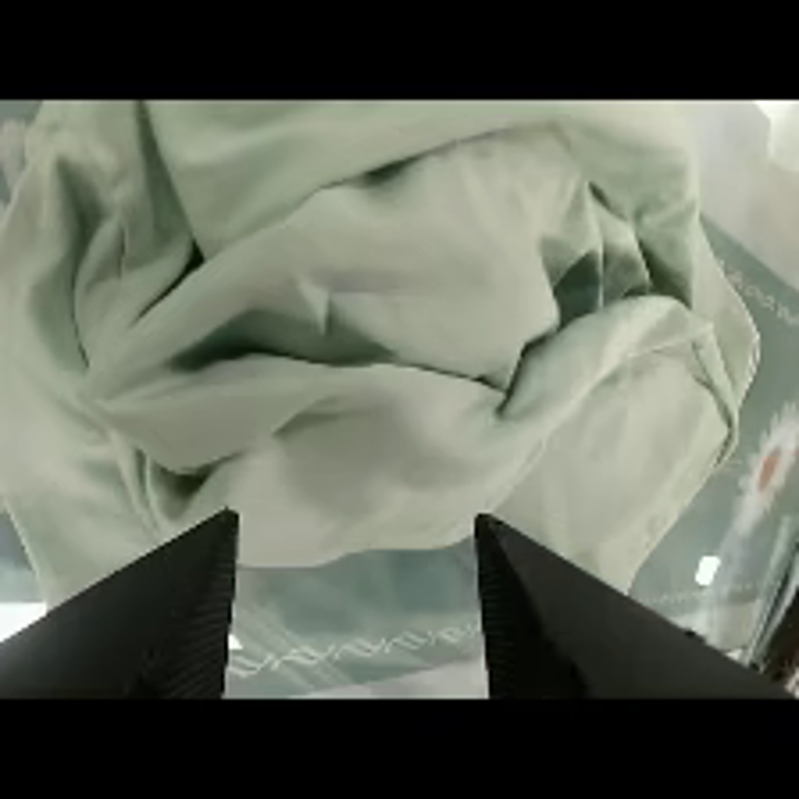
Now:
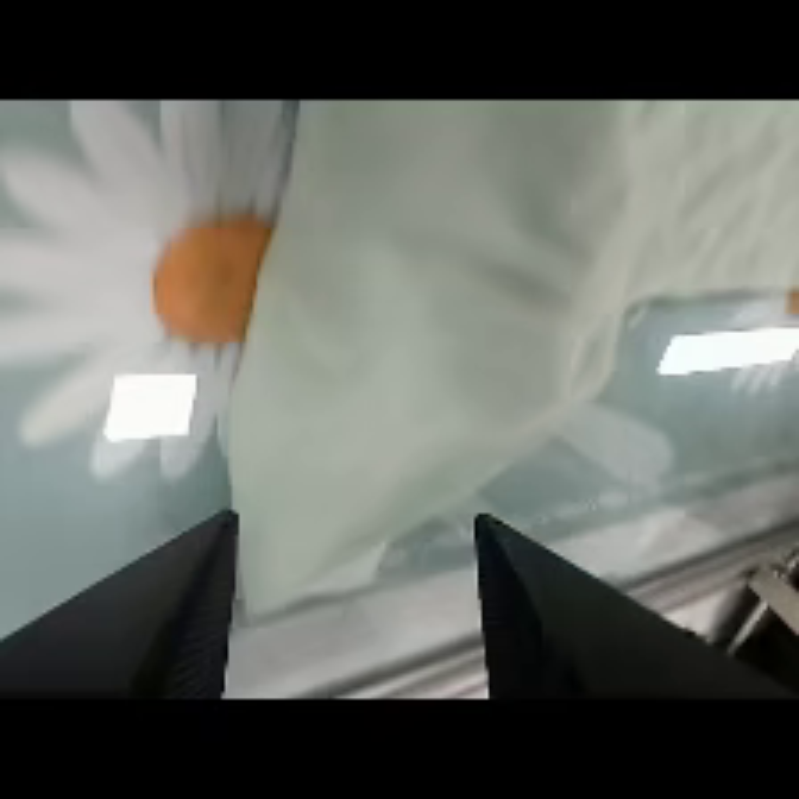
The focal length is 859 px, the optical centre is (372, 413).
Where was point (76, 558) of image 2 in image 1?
out of view
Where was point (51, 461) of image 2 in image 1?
out of view
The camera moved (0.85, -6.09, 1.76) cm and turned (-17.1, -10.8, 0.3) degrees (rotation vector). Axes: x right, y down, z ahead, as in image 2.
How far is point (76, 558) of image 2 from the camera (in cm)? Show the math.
Same point in image 1: out of view, so can't triangulate
Depth by eye ≈ 23.0 cm
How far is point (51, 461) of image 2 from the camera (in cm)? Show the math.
Same point in image 1: out of view, so can't triangulate
Depth by eye ≈ 21.0 cm
